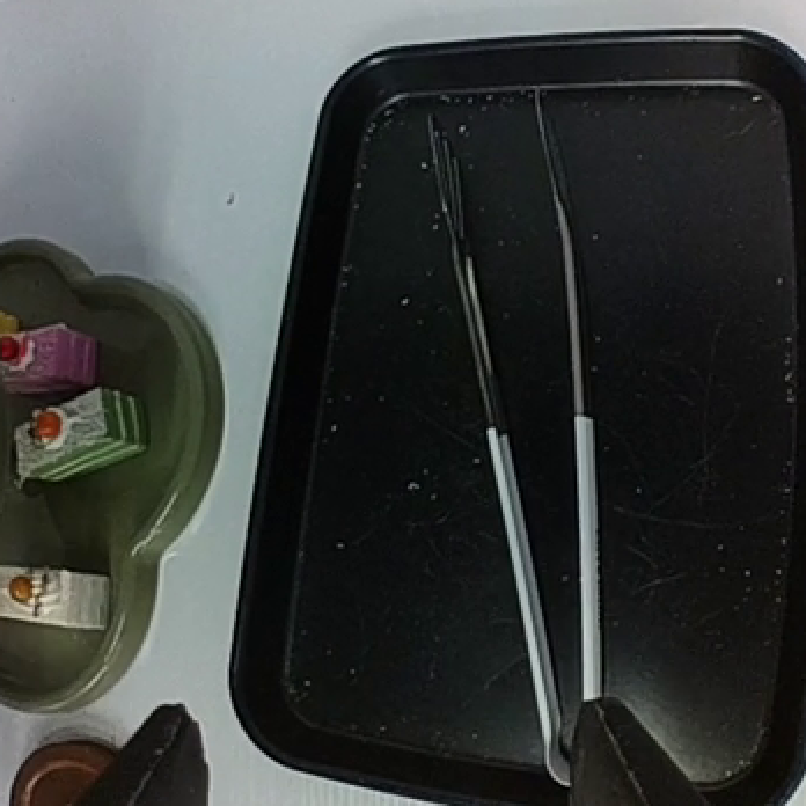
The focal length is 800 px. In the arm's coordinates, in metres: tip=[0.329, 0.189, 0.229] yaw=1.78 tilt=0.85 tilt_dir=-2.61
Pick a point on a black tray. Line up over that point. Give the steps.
Black tray: pixel (380, 663)
Going straight down, the gripper lands at: (587, 643)
Error right in the image ≈ -0.090 m
Error up in the image ≈ -0.006 m
Image right, in the arm's axes = (cos(yaw), sin(yaw)) = (cos(1.78), sin(1.78)) = (-0.208, 0.978)
Image up, in the arm's axes = (-sin(yaw), cos(yaw)) = (-0.978, -0.208)
Move = error right × image right + error up × image up = -0.090 × (-0.208, 0.978) + (-0.006) × (-0.978, -0.208) = (0.025, -0.087) m
Goal = tip + move = (0.329, 0.189) + (0.025, -0.087) = (0.354, 0.102) m
Distance to move = √(0.025² + (-0.087)²) = 0.091 m
Lined up to begin with (within 0.02 m)? 0.091 ≥ 0.02, so no
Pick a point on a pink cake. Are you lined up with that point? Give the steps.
Pink cake: pixel (52, 360)
Going straight down, the gripper lands at: (587, 643)
Error right in the image ≈ -0.256 m
Error up in the image ≈ 0.140 m
Image right, in the arm's axes = (cos(yaw), sin(yaw)) = (cos(1.78), sin(1.78)) = (-0.208, 0.978)
Image up, in the arm's axes = (-sin(yaw), cos(yaw)) = (-0.978, -0.208)
Move = error right × image right + error up × image up = -0.256 × (-0.208, 0.978) + 0.140 × (-0.978, -0.208) = (-0.084, -0.279) m
Goal = tip + move = (0.329, 0.189) + (-0.084, -0.279) = (0.245, -0.090) m
Distance to move = √((-0.084)² + (-0.279)²) = 0.291 m
Lined up (within 0.02 m)? 0.291 ≥ 0.02, so no
